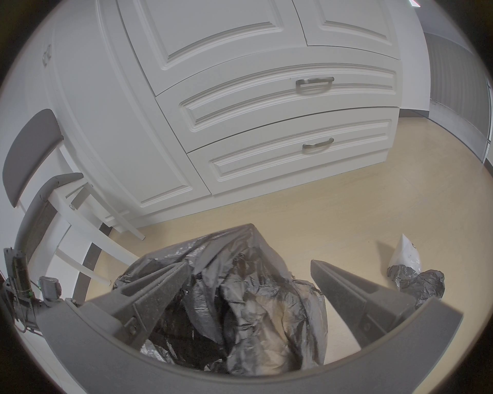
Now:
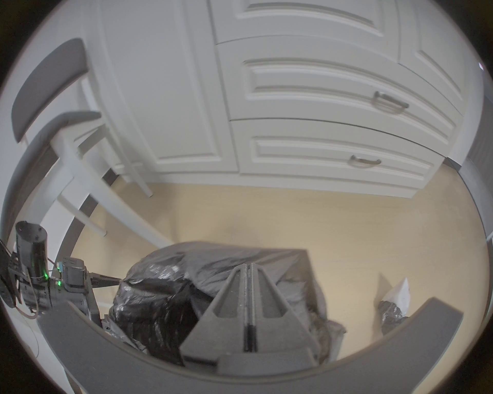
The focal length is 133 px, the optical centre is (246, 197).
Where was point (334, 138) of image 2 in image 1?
[279, 136]
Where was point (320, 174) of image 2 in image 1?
[282, 172]
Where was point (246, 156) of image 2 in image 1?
[211, 178]
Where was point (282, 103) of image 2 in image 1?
[221, 124]
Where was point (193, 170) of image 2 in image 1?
[173, 205]
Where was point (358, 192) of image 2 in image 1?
[328, 175]
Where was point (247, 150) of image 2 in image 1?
[210, 174]
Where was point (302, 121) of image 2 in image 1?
[244, 133]
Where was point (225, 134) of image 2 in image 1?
[187, 165]
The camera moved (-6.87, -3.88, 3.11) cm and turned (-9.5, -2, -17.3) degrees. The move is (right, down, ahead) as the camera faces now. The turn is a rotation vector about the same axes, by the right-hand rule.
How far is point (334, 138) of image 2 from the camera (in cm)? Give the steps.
Same point in image 1: (279, 136)
Lens distortion: too large to triangulate
Estimated depth: about 29.3 cm
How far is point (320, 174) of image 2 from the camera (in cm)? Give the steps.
Same point in image 1: (282, 172)
Lens distortion: too large to triangulate
Estimated depth: about 39.1 cm
